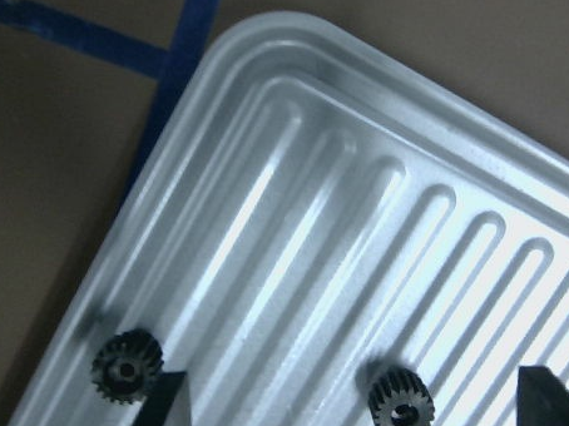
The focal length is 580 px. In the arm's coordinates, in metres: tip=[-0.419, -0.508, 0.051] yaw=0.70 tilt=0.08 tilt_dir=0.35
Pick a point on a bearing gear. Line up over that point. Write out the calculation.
Bearing gear: at (400, 402)
Where the gripper would land: (332, 327)
Offset right in the picture ≈ 0.022 m
Offset up in the picture ≈ -0.025 m
Picture right, in the arm's axes = (cos(yaw), sin(yaw)) = (cos(0.70), sin(0.70)) = (0.765, 0.644)
Picture up, in the arm's axes = (-sin(yaw), cos(yaw)) = (-0.644, 0.765)
Move = offset right × picture right + offset up × picture up = 0.022 × (0.765, 0.644) + (-0.025) × (-0.644, 0.765) = (0.033, -0.005) m
Goal = tip + move = (-0.419, -0.508) + (0.033, -0.005) = (-0.386, -0.513) m
Distance to move = √(0.033² + (-0.005)²) = 0.033 m
Lined up already (within 0.02 m)? 0.033 ≥ 0.02, so no
